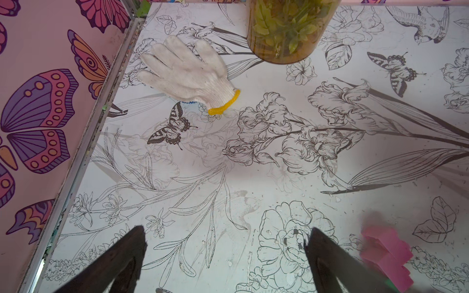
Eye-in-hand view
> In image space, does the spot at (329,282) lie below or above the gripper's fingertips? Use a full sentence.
The spot at (329,282) appears below the gripper's fingertips in the image.
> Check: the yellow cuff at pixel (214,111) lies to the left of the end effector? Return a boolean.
True
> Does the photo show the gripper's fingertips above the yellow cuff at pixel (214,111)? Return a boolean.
False.
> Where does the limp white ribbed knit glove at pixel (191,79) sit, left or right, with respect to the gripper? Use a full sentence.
Relative to the end effector, the limp white ribbed knit glove at pixel (191,79) falls on the left.
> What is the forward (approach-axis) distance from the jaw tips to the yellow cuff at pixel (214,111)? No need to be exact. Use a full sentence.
In the pointing direction, the distance still to close between the jaws and the yellow cuff at pixel (214,111) is 20 cm.
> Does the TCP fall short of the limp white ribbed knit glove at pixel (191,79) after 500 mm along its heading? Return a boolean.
False
